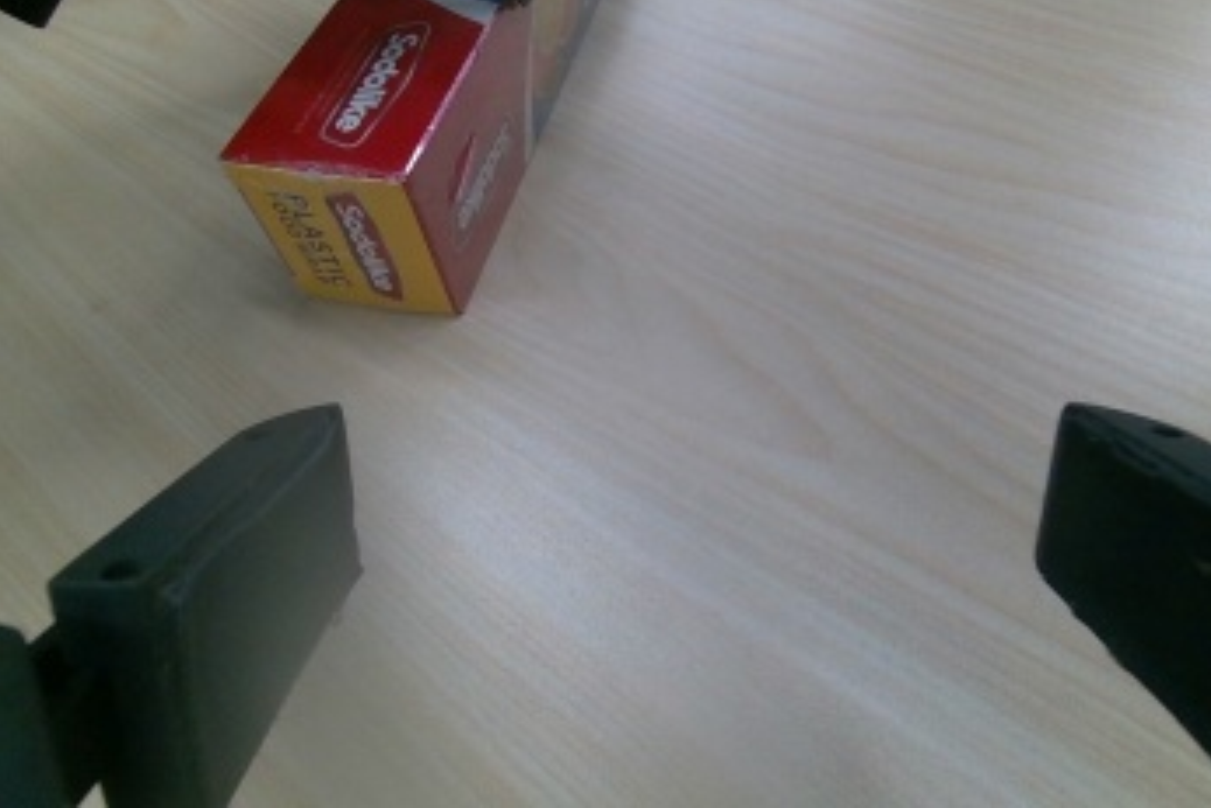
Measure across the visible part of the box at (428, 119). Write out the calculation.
Physical size ≈ 7.2 cm
Opposite edges: (291, 62), (527, 161)
Apparent size = √((527 − 291)² + (161 − 62)²) = 256 px
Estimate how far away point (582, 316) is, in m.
0.218
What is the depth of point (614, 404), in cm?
20.1
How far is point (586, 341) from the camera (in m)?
0.214
